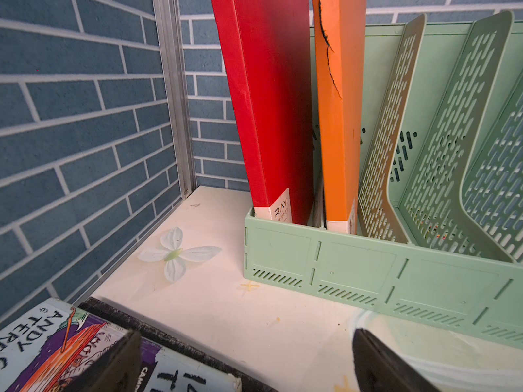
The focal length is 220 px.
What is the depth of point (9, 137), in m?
0.219
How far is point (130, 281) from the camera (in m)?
0.282
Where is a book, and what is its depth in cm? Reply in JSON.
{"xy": [25, 353], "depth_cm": 16.8}
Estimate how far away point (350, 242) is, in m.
0.218
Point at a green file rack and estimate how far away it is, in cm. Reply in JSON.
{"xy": [382, 281], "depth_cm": 22.7}
